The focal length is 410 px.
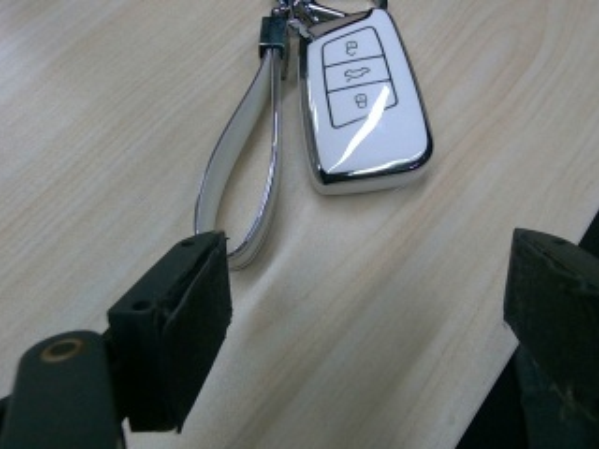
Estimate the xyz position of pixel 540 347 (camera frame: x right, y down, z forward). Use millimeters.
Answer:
(48, 25, 77)

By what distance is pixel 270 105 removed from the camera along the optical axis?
150 millimetres

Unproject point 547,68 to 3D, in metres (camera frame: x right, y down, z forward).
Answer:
(0.097, -0.061, 0.150)

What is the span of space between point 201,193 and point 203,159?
1.5cm

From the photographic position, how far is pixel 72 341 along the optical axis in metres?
0.067

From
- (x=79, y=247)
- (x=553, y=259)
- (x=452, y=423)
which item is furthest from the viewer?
(x=79, y=247)

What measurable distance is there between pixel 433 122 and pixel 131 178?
4.23 inches

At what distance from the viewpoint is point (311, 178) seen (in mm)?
132

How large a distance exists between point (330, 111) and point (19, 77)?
0.117 m

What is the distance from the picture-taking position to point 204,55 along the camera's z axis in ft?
0.519

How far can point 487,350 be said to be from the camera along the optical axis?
0.119 meters

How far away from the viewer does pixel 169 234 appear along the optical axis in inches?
5.35

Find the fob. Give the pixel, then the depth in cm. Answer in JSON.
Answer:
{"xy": [365, 103], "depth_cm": 13.0}

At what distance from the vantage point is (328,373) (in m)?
0.120

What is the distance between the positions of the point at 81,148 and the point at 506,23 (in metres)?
0.169

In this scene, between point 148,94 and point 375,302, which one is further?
point 148,94

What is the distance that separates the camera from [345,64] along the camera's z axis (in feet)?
0.443

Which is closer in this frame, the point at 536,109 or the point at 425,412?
the point at 425,412
